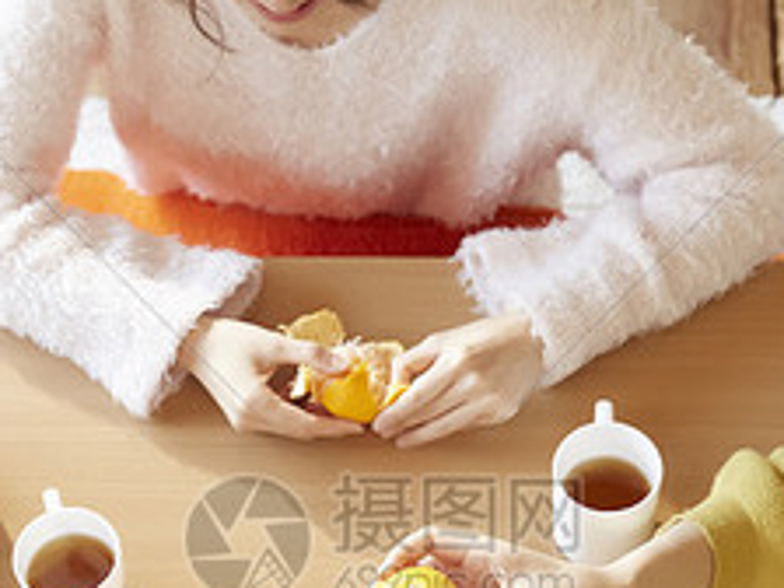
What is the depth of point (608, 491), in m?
1.31
